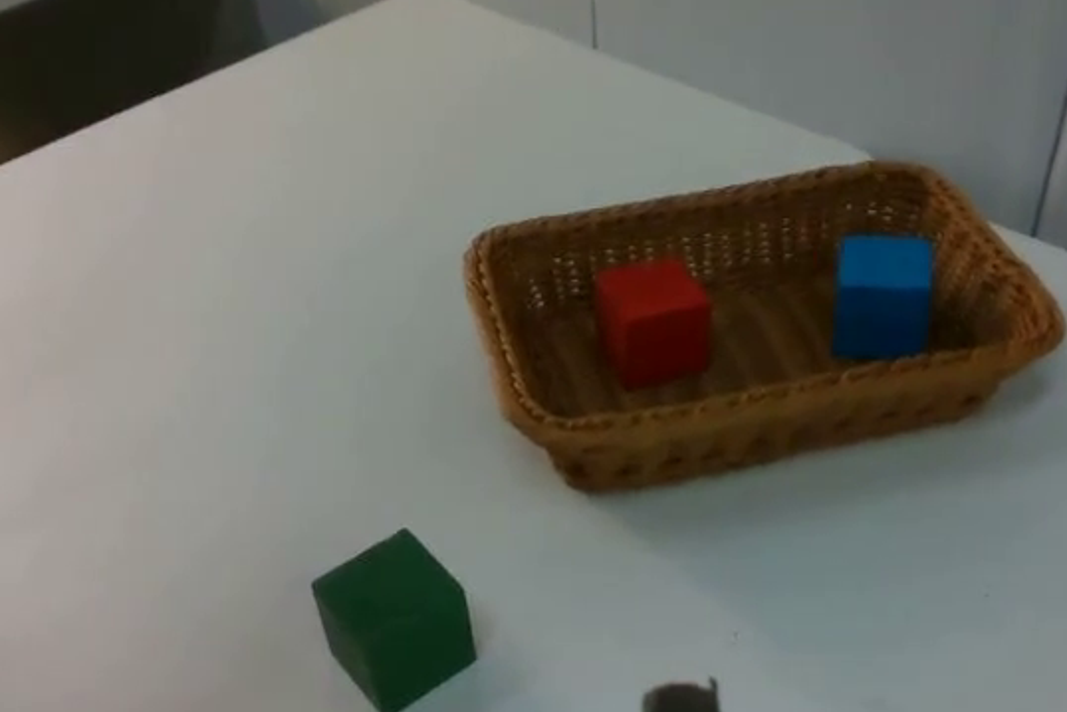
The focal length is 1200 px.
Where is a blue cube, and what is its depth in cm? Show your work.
Location: (883, 268)
Edges: (835, 297), (931, 297)
Size in the image = 931 − 835 = 96 px
Physical size ≈ 5.0 cm
Distance from the camera = focal length × physical size ÷ size in the image = 1200 × 5.0 ÷ 96 = 62.5 cm
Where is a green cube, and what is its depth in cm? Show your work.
Location: (389, 605)
Edges: (355, 558), (439, 684)
Size in the image = √((439 − 355)² + (684 − 558)²) = 151 px
Physical size ≈ 6.7 cm
Distance from the camera = focal length × physical size ÷ size in the image = 1200 × 6.7 ÷ 151 = 53.2 cm
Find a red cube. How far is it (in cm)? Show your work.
Location: (649, 306)
Edges: (645, 262), (665, 381)
Size in the image = √((665 − 645)² + (381 − 262)²) = 121 px
Physical size ≈ 6.7 cm
Distance from the camera = focal length × physical size ÷ size in the image = 1200 × 6.7 ÷ 121 = 66.4 cm
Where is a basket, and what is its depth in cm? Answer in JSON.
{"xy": [774, 397], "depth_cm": 57.9}
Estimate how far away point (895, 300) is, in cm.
65.2
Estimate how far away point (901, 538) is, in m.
0.598
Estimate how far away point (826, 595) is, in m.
0.573
